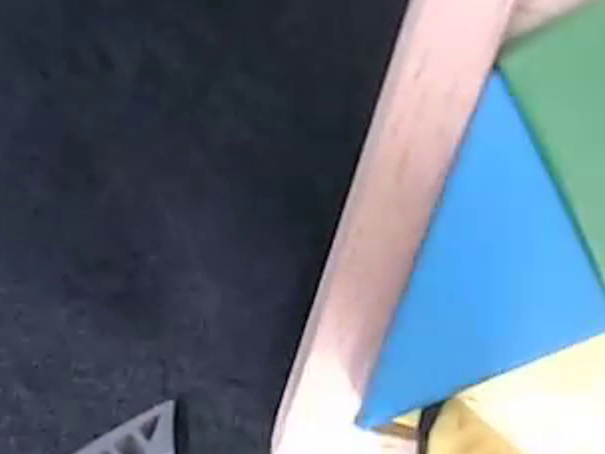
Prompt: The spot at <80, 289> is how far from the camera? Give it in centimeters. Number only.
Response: 12.0

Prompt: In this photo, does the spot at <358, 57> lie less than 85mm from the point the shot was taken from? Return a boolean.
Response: False

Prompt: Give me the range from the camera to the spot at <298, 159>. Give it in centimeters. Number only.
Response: 11.4

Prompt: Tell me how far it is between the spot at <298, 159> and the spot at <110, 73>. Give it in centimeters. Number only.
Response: 2.5

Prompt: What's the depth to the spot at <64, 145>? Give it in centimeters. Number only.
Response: 11.3

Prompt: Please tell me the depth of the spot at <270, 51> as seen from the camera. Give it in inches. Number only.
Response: 4.3

